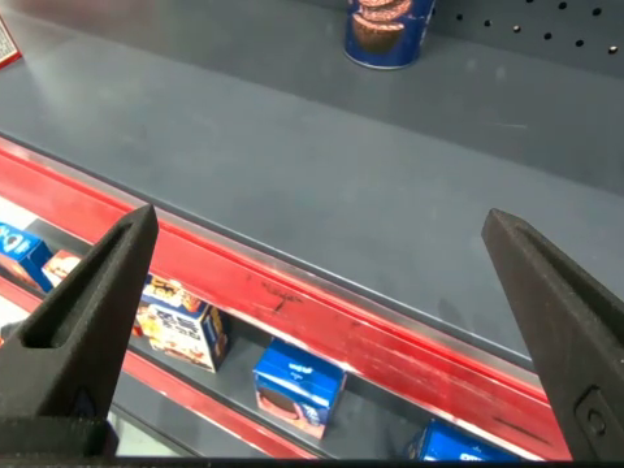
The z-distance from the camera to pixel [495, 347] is 22.8 centimeters.
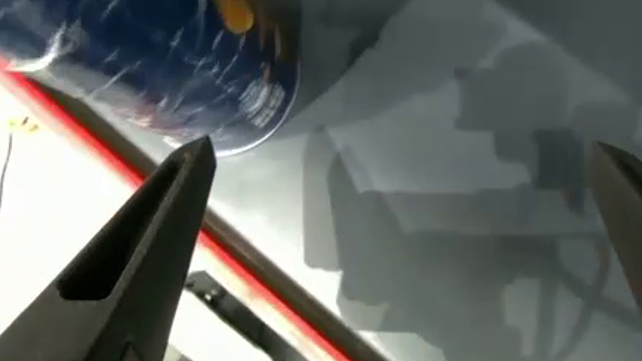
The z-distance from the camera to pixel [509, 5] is 20.6 centimeters.
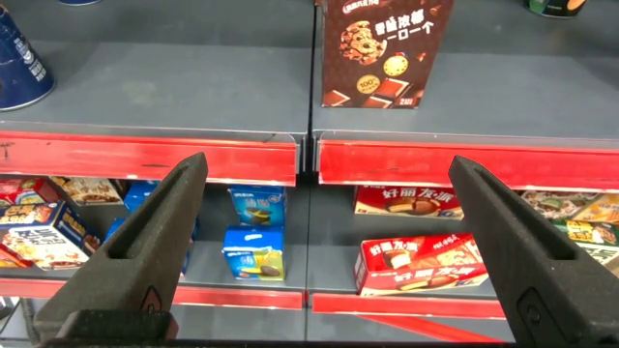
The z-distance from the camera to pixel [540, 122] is 30.1 centimeters.
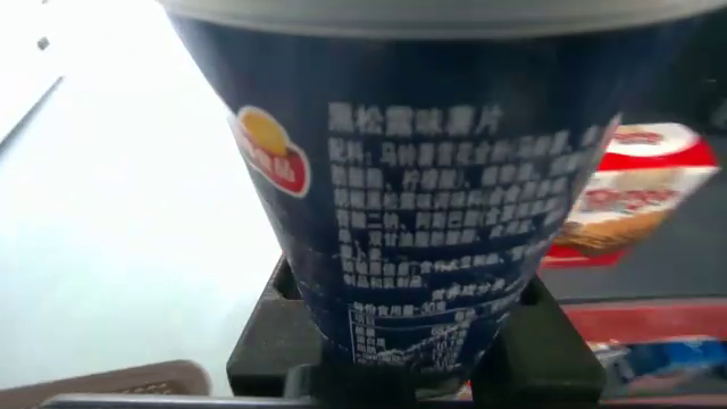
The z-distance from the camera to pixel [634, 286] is 36.4 centimeters.
